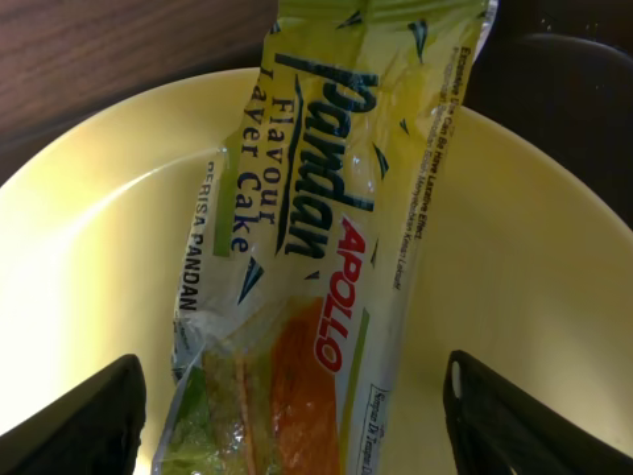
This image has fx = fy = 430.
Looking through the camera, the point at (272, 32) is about 8.8 cm away.
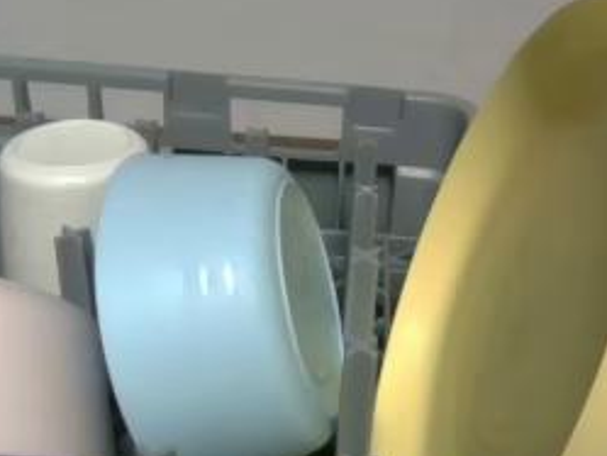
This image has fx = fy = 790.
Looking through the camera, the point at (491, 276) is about 29.9 cm away.
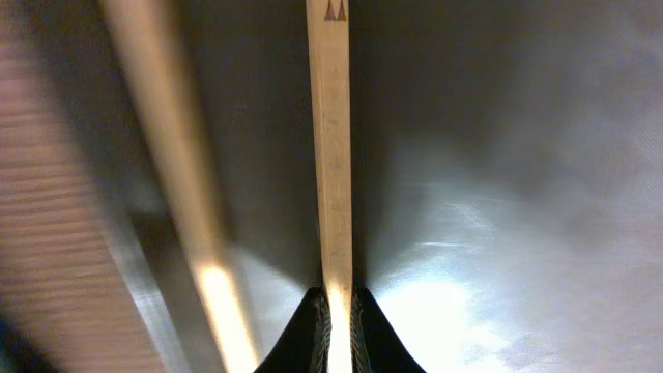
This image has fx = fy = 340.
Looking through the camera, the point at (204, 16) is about 6.7 cm away.
